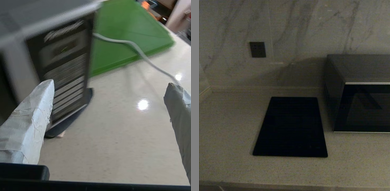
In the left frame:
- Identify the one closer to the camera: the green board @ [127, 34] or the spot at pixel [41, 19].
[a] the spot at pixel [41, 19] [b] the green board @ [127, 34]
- a
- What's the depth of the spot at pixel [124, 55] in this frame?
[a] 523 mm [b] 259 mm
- a
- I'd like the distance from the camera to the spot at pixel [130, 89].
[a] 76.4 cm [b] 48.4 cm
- b
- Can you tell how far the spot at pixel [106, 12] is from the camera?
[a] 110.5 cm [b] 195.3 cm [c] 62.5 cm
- c
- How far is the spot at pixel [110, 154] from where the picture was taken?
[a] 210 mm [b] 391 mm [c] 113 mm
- b
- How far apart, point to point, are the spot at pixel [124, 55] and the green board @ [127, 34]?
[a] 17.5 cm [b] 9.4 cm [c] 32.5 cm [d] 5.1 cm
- b
